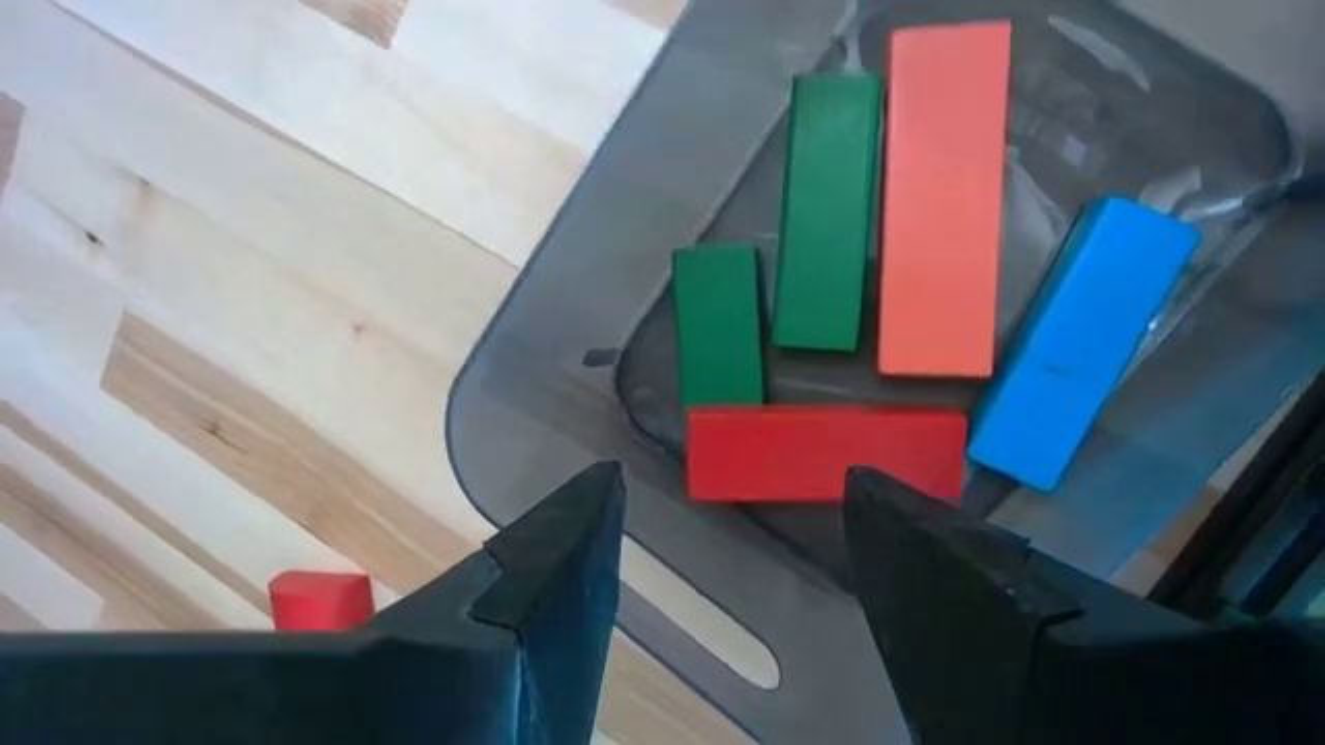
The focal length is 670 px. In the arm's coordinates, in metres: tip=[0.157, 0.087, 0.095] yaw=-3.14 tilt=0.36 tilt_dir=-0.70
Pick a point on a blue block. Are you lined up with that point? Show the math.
Blue block: at (1129, 247)
Where the gripper would land: (788, 412)
Offset right in the picture ~ 0.082 m
Offset up in the picture ~ 0.043 m
Picture right, in the arm's axes = (cos(yaw), sin(yaw)) = (cos(-3.14), sin(-3.14)) = (-1.000, -0.002)
Picture up, in the arm's axes = (-sin(yaw), cos(yaw)) = (0.002, -1.000)
Move = offset right * picture right + offset up * picture up = 0.082 * (-1.000, -0.002) + 0.043 * (0.002, -1.000) = (-0.082, -0.043) m
New position = tip + move = (0.157, 0.087) + (-0.082, -0.043) = (0.075, 0.044) m
Distance to move = sqrt((-0.082)**2 + (-0.043)**2) = 0.093 m
Lined up (within 0.02 m)? 0.093 >= 0.02, so no
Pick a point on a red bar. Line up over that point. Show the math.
Red bar: at (771, 454)
Where the gripper would land: (788, 412)
Offset right in the picture ~ -0.004 m
Offset up in the picture ~ -0.012 m
Picture right, in the arm's axes = (cos(yaw), sin(yaw)) = (cos(-3.14), sin(-3.14)) = (-1.000, -0.002)
Picture up, in the arm's axes = (-sin(yaw), cos(yaw)) = (0.002, -1.000)
Move = offset right * picture right + offset up * picture up = -0.004 * (-1.000, -0.002) + (-0.012) * (0.002, -1.000) = (0.004, 0.012) m
New position = tip + move = (0.157, 0.087) + (0.004, 0.012) = (0.161, 0.099) m
Distance to move = sqrt(0.004**2 + 0.012**2) = 0.013 m
Lined up before moving (within 0.02 m)? 0.013 < 0.02, so yes
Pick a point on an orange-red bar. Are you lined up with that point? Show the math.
Orange-red bar: at (949, 61)
Where the gripper would land: (788, 412)
Offset right in the picture ~ 0.037 m
Offset up in the picture ~ 0.091 m
Picture right, in the arm's axes = (cos(yaw), sin(yaw)) = (cos(-3.14), sin(-3.14)) = (-1.000, -0.002)
Picture up, in the arm's axes = (-sin(yaw), cos(yaw)) = (0.002, -1.000)
Move = offset right * picture right + offset up * picture up = 0.037 * (-1.000, -0.002) + 0.091 * (0.002, -1.000) = (-0.037, -0.091) m
New position = tip + move = (0.157, 0.087) + (-0.037, -0.091) = (0.120, -0.004) m
Distance to move = sqrt((-0.037)**2 + (-0.091)**2) = 0.098 m
Lined up (within 0.02 m)? 0.098 >= 0.02, so no
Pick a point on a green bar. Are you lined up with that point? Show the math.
Green bar: at (831, 176)
Where the gripper would land: (788, 412)
Offset right in the picture ~ 0.009 m
Offset up in the picture ~ 0.063 m
Picture right, in the arm's axes = (cos(yaw), sin(yaw)) = (cos(-3.14), sin(-3.14)) = (-1.000, -0.002)
Picture up, in the arm's axes = (-sin(yaw), cos(yaw)) = (0.002, -1.000)
Move = offset right * picture right + offset up * picture up = 0.009 * (-1.000, -0.002) + 0.063 * (0.002, -1.000) = (-0.009, -0.063) m
New position = tip + move = (0.157, 0.087) + (-0.009, -0.063) = (0.148, 0.024) m
Distance to move = sqrt((-0.009)**2 + (-0.063)**2) = 0.064 m
Lined up (within 0.02 m)? 0.064 >= 0.02, so no
